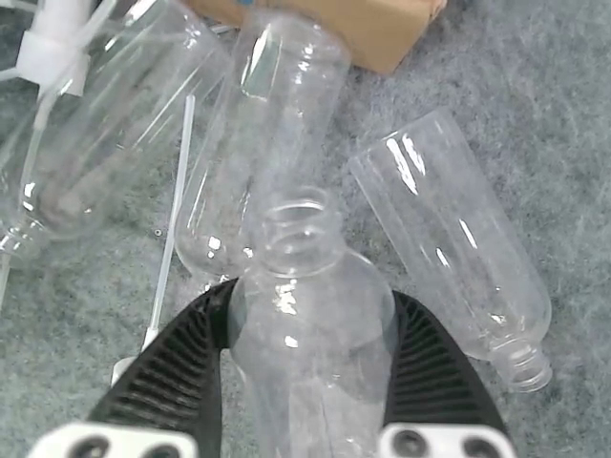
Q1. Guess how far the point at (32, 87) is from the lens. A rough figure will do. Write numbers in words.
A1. One hundred eighty-two millimetres.

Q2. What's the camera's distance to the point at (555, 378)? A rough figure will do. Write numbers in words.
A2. One hundred ninety millimetres.

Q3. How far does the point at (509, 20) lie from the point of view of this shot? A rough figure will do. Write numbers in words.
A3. One hundred eighty-seven millimetres.

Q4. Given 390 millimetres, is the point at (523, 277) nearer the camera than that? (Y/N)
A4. Y.

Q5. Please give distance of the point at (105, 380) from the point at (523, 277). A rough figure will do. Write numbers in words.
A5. One hundred eighty-six millimetres.

